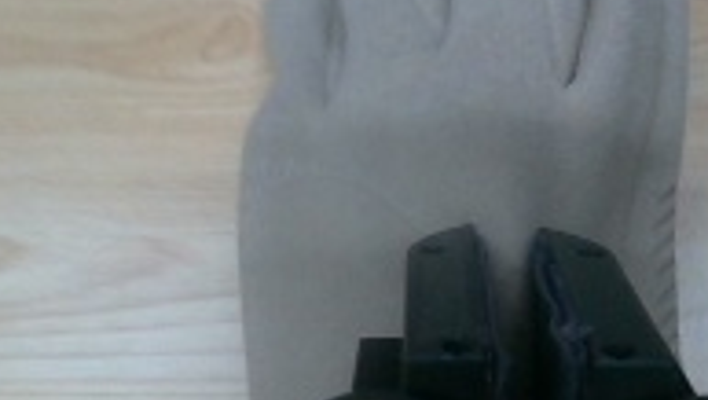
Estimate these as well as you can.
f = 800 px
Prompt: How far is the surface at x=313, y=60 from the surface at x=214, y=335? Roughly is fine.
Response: about 6 cm

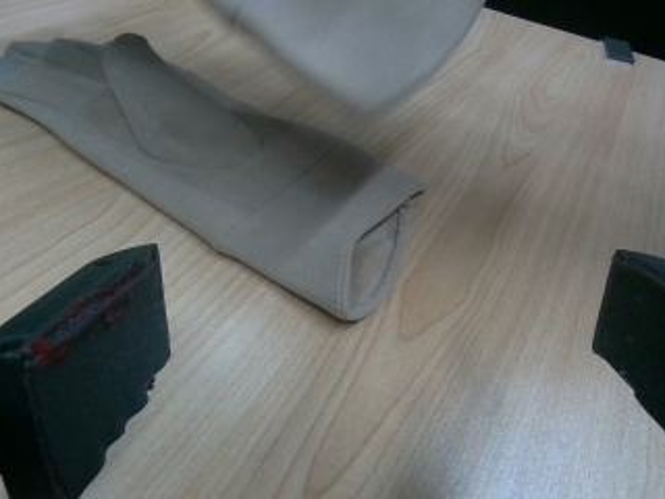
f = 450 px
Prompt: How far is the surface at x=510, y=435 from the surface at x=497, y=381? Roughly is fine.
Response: about 2 cm

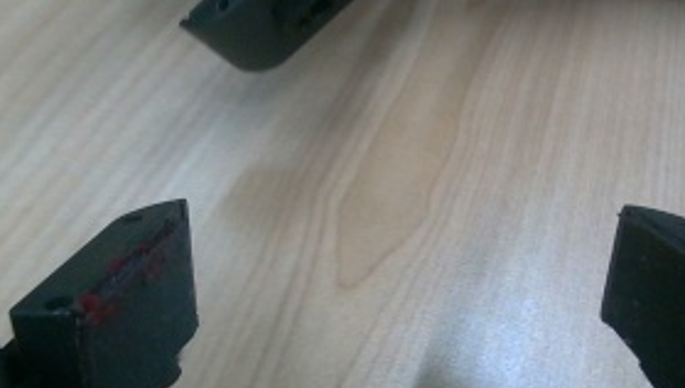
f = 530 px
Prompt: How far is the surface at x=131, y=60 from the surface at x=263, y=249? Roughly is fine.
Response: about 8 cm

